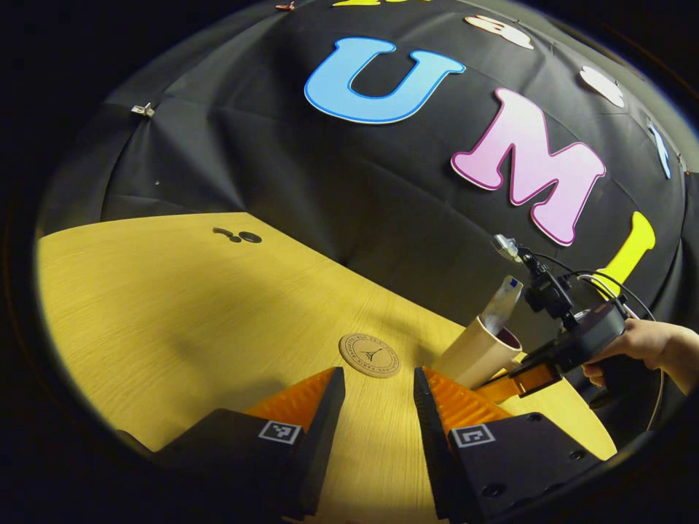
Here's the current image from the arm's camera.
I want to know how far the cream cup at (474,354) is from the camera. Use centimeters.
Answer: The cream cup at (474,354) has a depth from the camera of 22.2 centimeters.
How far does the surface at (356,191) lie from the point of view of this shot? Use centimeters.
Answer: In this image, the depth of the surface at (356,191) is roughly 49.0 centimeters.
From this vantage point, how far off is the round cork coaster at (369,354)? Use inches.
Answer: Looking through the camera, the round cork coaster at (369,354) is about 10.4 inches away.
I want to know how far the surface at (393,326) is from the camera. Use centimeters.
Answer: From the viewpoint of this photo, the surface at (393,326) is 37.5 centimeters away.
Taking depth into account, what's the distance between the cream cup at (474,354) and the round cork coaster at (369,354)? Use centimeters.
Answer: The direct distance between the cream cup at (474,354) and the round cork coaster at (369,354) works out to 12.7 centimeters.
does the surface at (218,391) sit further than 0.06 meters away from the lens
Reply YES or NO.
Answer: YES
